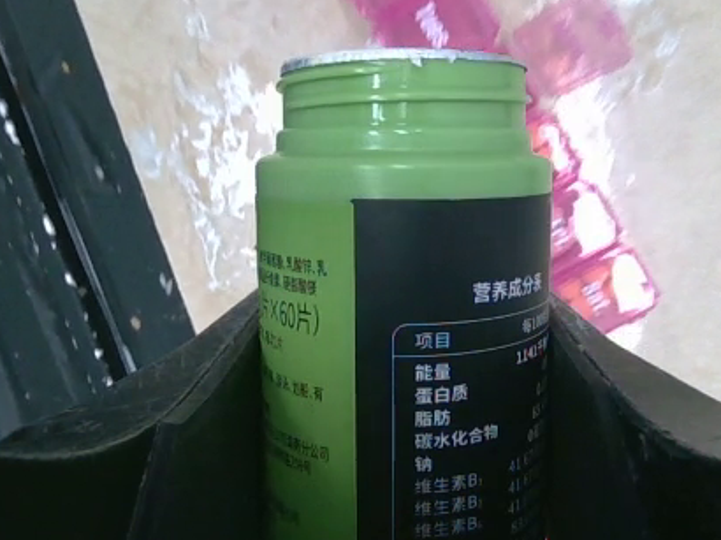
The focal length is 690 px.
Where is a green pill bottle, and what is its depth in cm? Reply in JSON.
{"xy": [405, 199], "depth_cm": 9.3}
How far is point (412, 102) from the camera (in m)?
0.096
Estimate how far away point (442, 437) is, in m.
0.096
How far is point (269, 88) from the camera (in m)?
0.271
